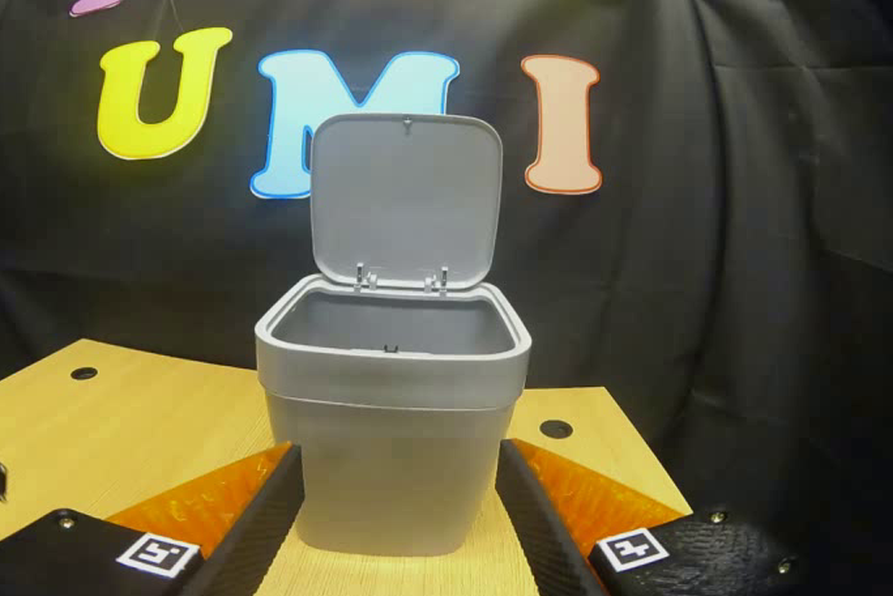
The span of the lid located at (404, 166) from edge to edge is 7.3 in.
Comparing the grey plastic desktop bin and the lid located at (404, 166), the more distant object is the grey plastic desktop bin.
